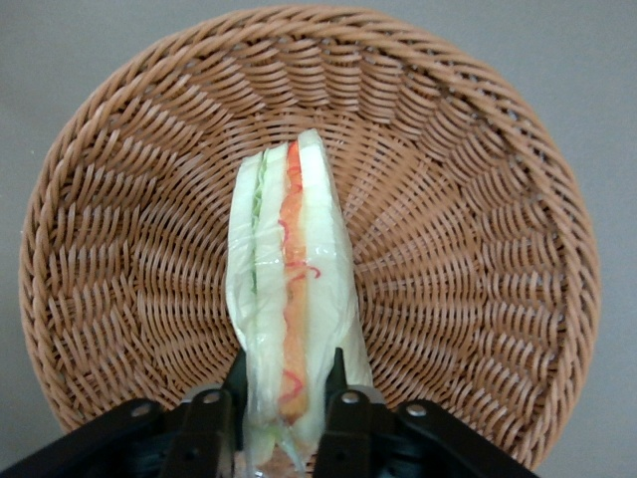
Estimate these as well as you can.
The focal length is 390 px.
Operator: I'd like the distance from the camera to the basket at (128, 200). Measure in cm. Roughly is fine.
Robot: I'd say 23 cm.
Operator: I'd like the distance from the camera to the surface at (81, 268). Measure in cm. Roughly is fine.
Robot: I'd say 22 cm.
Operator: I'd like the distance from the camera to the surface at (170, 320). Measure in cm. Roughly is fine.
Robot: I'd say 24 cm.
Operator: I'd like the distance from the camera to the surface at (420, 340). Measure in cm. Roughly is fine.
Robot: I'd say 23 cm.
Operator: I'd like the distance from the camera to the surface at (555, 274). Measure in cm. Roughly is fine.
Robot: I'd say 19 cm.
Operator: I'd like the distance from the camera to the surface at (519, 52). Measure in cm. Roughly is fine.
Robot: I'd say 22 cm.
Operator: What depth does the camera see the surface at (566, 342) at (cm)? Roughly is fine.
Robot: The depth is 18 cm.
